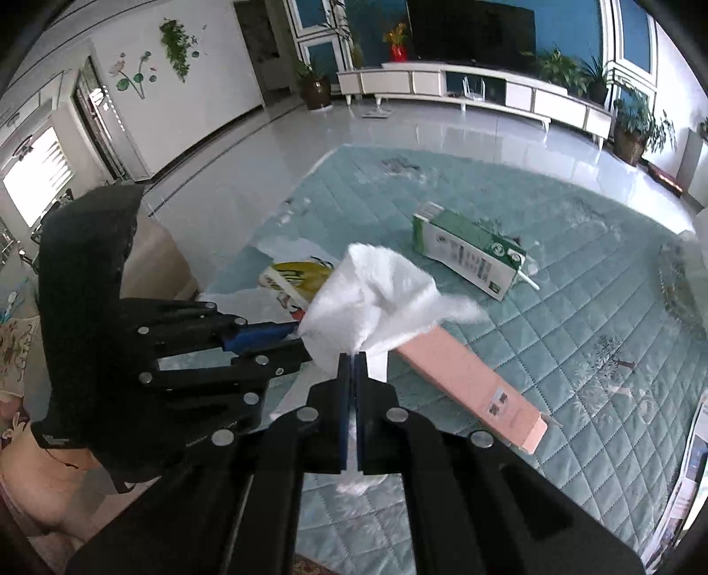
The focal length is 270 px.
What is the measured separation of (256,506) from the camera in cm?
4.4

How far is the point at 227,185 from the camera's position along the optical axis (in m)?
1.695

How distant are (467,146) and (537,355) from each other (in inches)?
68.40

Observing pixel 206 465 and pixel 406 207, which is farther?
pixel 406 207

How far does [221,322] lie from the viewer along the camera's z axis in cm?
15.2

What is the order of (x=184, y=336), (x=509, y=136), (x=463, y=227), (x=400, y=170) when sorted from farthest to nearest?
1. (x=509, y=136)
2. (x=400, y=170)
3. (x=463, y=227)
4. (x=184, y=336)

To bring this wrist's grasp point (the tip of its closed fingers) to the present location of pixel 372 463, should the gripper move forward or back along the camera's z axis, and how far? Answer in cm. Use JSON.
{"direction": "back", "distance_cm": 6.0}

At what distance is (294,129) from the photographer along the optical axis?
2194mm

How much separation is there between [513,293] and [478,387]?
14.3cm

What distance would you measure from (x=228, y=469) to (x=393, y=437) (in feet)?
0.167

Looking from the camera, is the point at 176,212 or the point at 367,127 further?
the point at 367,127

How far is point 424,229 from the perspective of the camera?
292 millimetres

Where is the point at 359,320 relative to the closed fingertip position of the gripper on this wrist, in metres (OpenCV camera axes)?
(0.002, -0.021, 0.028)

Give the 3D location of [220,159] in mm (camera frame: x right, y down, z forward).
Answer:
(-1280, -1281, 2136)

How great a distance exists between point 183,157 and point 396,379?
3.714m

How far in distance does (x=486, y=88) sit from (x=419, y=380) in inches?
100.90

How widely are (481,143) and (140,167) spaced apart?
3.564 metres

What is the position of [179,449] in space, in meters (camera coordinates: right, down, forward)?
(-0.063, 0.057, 0.071)

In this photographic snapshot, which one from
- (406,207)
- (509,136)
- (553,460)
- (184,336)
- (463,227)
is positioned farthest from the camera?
(509,136)

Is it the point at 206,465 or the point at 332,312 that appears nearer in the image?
the point at 206,465

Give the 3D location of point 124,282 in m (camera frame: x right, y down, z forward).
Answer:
(-0.752, -0.036, 0.649)

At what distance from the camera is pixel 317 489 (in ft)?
0.635

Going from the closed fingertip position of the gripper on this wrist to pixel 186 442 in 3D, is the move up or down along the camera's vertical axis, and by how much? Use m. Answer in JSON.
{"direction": "down", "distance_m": 0.019}

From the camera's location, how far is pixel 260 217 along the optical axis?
1.319m

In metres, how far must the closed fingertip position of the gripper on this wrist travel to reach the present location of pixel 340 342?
0.024

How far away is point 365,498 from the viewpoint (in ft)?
0.603

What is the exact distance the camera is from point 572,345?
22.4 centimetres
